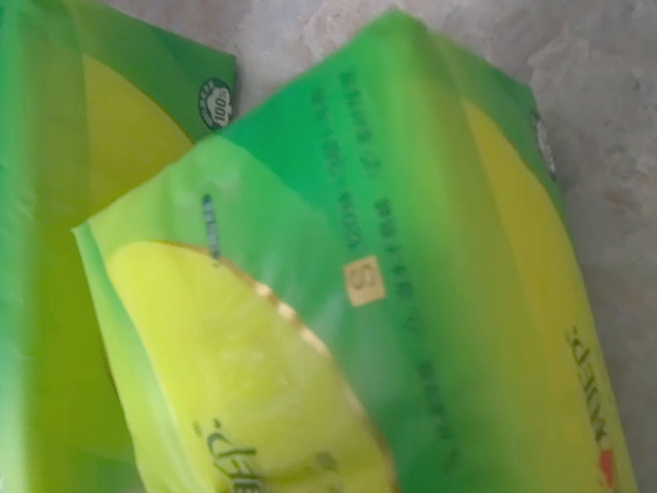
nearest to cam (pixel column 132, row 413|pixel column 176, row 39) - Pixel column 132, row 413
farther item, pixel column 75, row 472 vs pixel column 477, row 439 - Pixel column 75, row 472
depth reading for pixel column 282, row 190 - 2.9 inches
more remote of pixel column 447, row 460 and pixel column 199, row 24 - Pixel column 199, row 24
